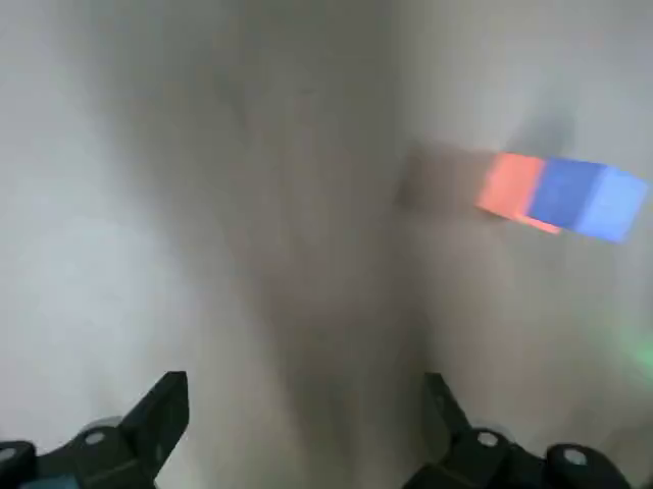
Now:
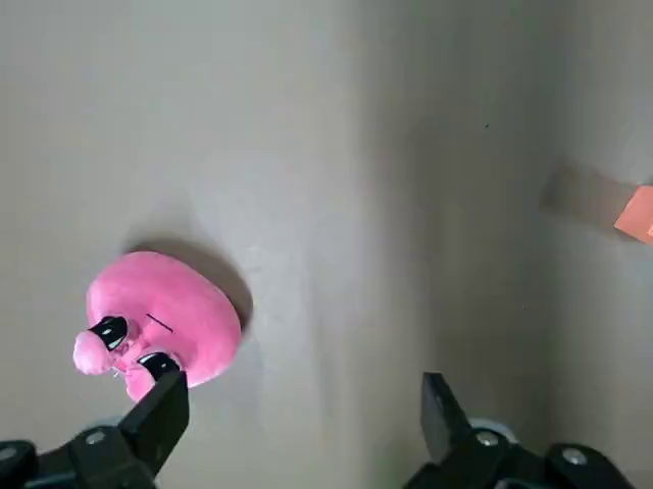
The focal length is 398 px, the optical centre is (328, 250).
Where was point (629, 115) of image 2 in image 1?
[479, 67]
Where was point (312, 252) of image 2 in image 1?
[72, 327]
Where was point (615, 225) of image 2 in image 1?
[476, 204]
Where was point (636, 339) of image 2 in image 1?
[508, 325]
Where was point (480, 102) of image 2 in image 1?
[287, 60]
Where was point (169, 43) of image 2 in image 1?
out of view
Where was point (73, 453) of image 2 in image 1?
on the gripper
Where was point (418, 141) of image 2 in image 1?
[204, 130]
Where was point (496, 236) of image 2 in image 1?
[343, 247]
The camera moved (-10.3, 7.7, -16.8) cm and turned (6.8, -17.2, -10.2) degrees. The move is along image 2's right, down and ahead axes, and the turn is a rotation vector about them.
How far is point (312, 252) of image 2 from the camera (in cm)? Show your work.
Same point in image 1: (72, 327)
Lens distortion: small
Without the rotation = (72, 327) rotated by (-6.8, 17.2, 10.2) degrees = (201, 332)
Parallax in x = 201 - 312 = -111 px
Pixels from centre = 201 - 328 = -127 px
Depth = (focal length × move right - pixels from centre × move ahead) / parallax = (398 × (-10.3) - (-127) × (-16.8)) / (-111) = (-4099.4 - 2133.6) / (-111) = -6233 / (-111) = 56.2 cm
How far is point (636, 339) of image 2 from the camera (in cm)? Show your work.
Same point in image 1: (508, 325)
Lens distortion: small
Without the rotation = (508, 325) rotated by (-6.8, 17.2, 10.2) degrees = (665, 449)
Parallax in y = 449 - 339 = 110 px
Pixels from centre = 449 - 250 = 199 px
Depth = (focal length × move down - pixels from centre × move ahead) / parallax = (398 × 7.7 - 199 × (-16.8)) / 110 = (3064.6 - (-3343.2)) / 110 = 6407.8 / 110 = 58.3 cm
